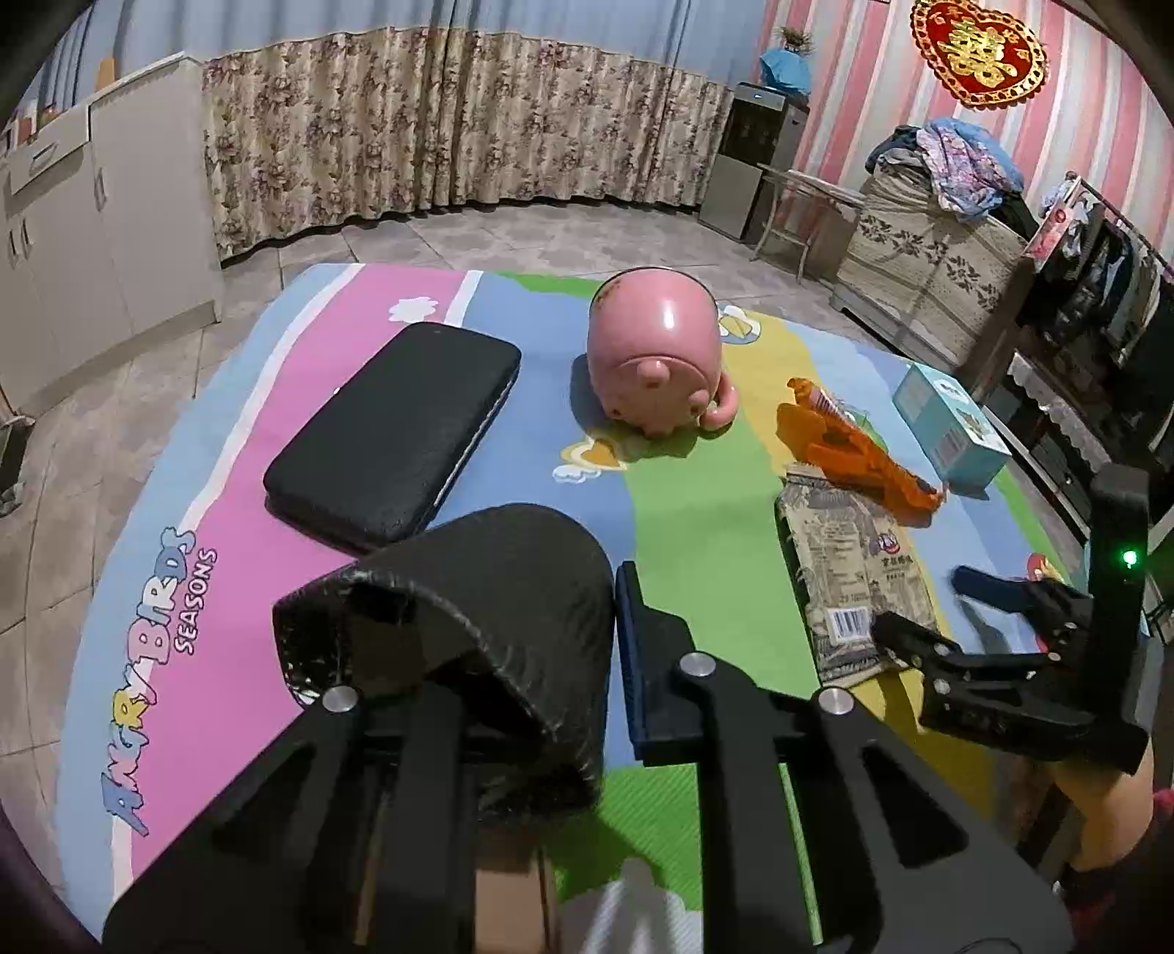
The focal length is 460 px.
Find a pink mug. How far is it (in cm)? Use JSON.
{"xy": [654, 353], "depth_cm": 21.2}
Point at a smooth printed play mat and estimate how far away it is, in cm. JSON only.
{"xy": [221, 573], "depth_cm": 13.8}
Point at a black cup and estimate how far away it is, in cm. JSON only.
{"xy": [470, 588], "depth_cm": 7.3}
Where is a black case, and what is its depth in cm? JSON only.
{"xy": [397, 434], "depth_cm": 19.7}
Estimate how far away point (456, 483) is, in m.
0.20
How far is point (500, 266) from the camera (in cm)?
151.6
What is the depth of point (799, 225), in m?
2.17
